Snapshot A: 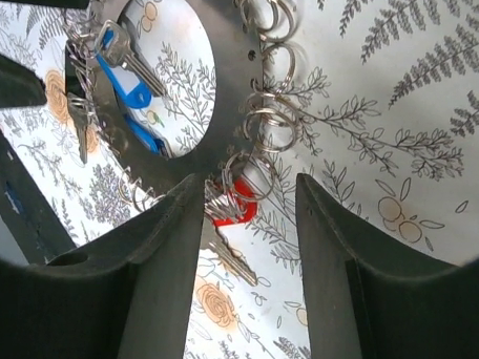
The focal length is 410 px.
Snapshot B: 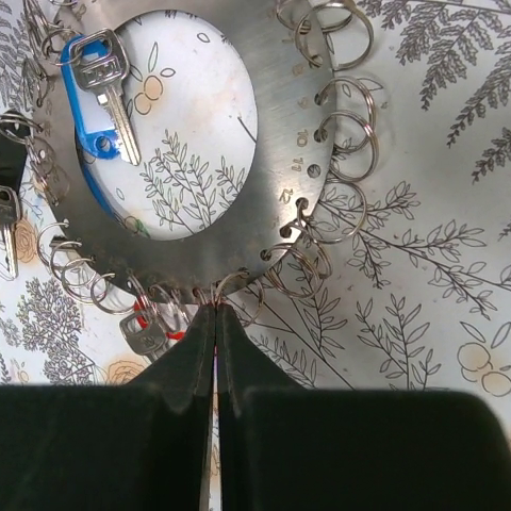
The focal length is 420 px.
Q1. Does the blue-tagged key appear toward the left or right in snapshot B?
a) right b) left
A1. b) left

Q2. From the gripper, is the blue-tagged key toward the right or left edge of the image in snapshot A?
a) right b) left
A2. b) left

